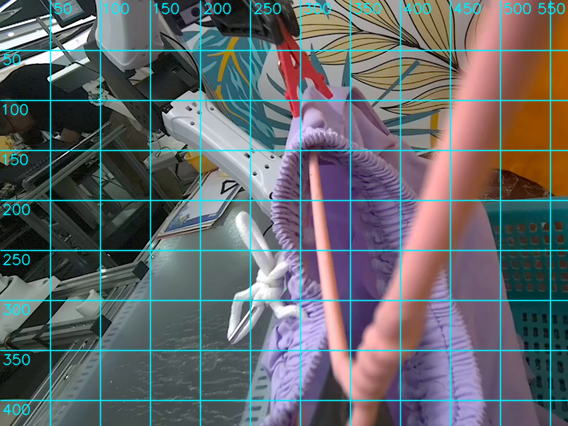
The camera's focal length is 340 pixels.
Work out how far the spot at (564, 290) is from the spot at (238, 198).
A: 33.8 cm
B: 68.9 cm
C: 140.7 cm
B

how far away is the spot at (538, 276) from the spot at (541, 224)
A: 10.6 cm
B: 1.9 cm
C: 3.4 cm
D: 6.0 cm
D

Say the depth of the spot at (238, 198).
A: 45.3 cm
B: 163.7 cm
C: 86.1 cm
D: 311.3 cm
C

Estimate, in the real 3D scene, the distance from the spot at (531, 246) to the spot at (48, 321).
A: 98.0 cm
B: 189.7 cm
A

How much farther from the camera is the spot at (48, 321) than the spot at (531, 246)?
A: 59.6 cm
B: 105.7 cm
A

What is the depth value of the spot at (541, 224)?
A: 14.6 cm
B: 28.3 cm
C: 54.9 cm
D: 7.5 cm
B

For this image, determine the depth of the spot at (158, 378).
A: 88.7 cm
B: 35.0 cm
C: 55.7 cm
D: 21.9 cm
C

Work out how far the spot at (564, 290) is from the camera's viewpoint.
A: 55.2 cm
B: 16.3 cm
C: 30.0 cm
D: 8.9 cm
C

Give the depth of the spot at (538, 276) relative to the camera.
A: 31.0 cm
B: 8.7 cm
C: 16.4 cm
A

